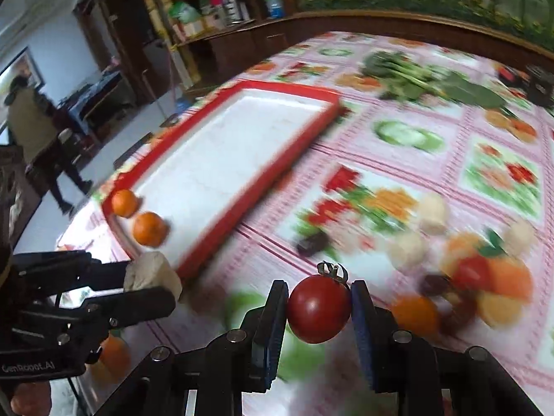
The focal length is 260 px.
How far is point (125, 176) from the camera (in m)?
0.276
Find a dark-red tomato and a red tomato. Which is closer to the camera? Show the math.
Dark-red tomato: at (319, 303), depth ≈ 10.2 cm
Red tomato: at (472, 273), depth ≈ 14.2 cm
Depths: 10.2 < 14.2
Closer: dark-red tomato
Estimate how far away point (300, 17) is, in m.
1.066
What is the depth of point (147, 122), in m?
2.323
